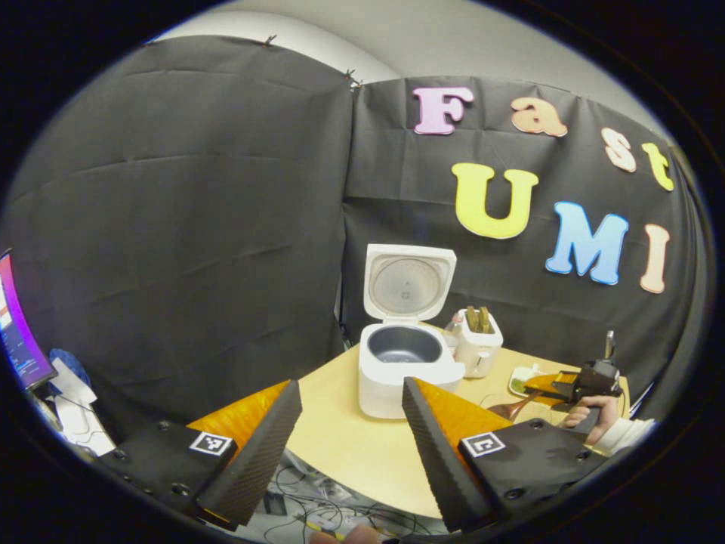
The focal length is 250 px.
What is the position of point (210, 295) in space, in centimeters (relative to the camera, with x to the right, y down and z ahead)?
(-55.2, 9.6, 74.7)

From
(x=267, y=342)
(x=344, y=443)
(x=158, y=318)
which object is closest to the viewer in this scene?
(x=344, y=443)

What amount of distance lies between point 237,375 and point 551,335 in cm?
143.6

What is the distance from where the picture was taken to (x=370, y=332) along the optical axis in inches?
28.26

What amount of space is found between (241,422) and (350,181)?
1.289m

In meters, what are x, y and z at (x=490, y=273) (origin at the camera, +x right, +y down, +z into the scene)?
(0.550, 0.003, 0.932)

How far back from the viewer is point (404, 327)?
0.753 meters

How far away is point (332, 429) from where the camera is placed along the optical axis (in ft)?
1.613

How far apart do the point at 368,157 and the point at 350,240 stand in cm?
51.8

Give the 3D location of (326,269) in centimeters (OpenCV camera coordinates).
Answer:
(-18.2, -1.5, 121.3)

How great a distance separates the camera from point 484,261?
0.934 meters

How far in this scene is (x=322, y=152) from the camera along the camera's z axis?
1.014m

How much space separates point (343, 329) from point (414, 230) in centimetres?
85.7

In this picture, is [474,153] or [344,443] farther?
[474,153]

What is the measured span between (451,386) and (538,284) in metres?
0.671

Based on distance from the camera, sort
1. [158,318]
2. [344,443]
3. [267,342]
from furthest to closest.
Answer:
1. [267,342]
2. [158,318]
3. [344,443]

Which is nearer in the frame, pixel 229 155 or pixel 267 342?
pixel 229 155

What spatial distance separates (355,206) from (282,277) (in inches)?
22.15

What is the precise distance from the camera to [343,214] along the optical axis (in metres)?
1.260

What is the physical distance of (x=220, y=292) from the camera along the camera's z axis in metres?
0.781

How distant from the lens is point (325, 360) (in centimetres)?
135.2

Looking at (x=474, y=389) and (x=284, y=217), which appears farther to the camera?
(x=284, y=217)

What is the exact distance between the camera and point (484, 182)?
84.4 cm
